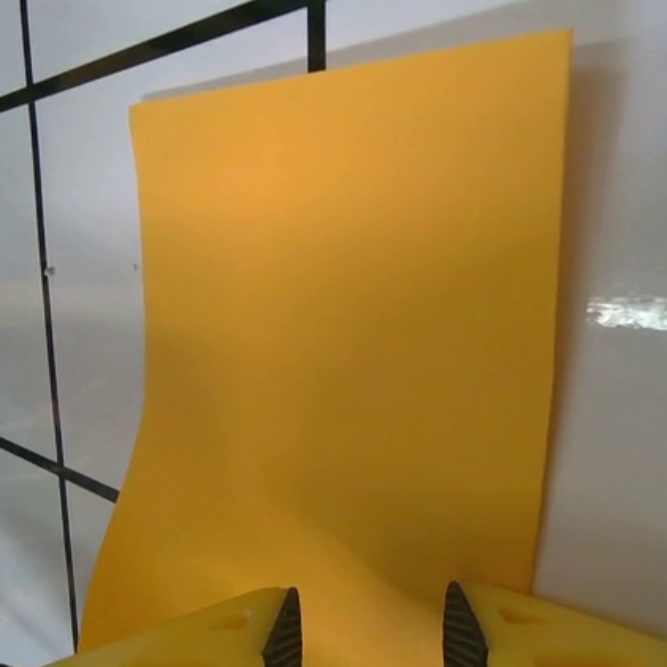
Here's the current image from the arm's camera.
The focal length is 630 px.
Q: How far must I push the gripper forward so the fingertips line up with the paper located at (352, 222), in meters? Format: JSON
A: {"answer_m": 0.030}
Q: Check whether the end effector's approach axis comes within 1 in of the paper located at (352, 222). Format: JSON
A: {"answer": false}
